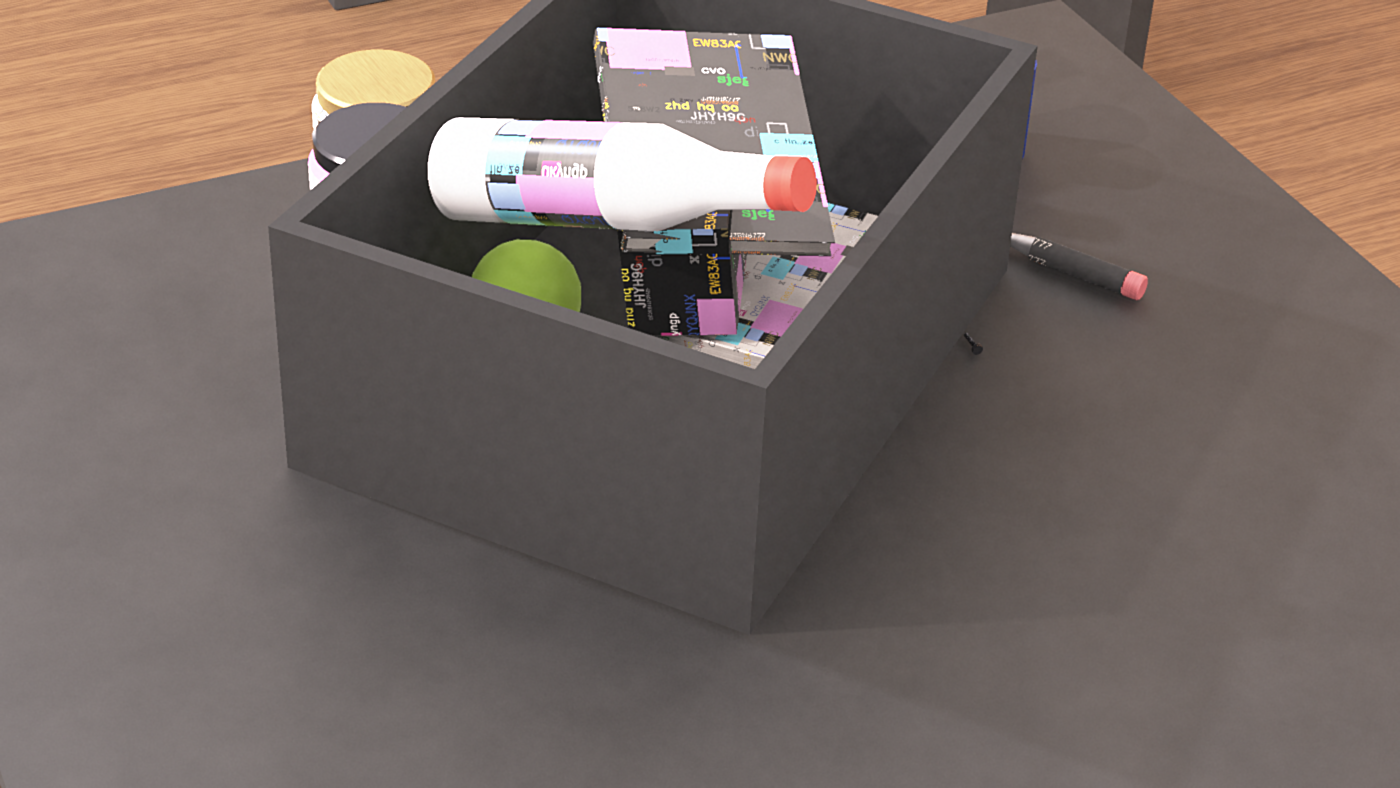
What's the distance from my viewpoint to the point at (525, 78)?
roughly 1.58 m
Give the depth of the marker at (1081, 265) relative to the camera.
roughly 1.65 m
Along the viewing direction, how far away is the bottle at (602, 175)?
roughly 1.39 m
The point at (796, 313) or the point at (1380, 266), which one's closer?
the point at (796, 313)
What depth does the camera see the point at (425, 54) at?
roughly 3.31 m
